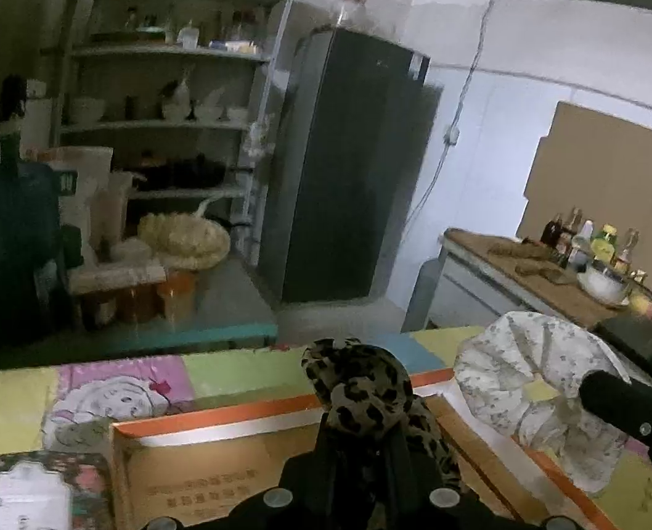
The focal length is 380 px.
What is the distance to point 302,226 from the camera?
1.922 m

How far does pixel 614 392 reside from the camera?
4.39 inches

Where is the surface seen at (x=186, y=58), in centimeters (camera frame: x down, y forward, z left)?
(-108.4, 164.8, 73.0)

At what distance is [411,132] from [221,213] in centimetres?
110.6

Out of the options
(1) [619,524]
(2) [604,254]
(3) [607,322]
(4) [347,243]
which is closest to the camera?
(1) [619,524]

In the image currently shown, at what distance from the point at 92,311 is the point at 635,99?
6.242 ft

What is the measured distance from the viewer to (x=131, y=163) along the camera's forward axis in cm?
169.4

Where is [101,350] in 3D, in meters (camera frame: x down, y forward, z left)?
(0.171, 0.733, 0.513)

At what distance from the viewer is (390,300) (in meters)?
2.412

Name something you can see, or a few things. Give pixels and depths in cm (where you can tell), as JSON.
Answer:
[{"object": "white scrunchie", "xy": [533, 377]}, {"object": "patterned packet", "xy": [28, 525]}, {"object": "water jug", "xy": [13, 241]}, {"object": "fridge", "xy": [349, 167], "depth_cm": 190.3}, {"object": "orange-rimmed cardboard box", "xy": [219, 432], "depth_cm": 24.0}, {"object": "leopard-print scrunchie", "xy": [361, 383], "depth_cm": 10.7}]

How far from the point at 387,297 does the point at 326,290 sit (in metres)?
0.454

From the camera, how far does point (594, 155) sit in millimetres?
1174

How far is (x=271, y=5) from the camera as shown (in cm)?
171.0

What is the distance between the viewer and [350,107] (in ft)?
5.672

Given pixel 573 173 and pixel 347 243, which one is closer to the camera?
pixel 573 173

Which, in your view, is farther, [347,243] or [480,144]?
[347,243]

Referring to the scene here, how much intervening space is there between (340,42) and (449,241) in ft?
3.542

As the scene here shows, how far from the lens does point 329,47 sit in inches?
60.71
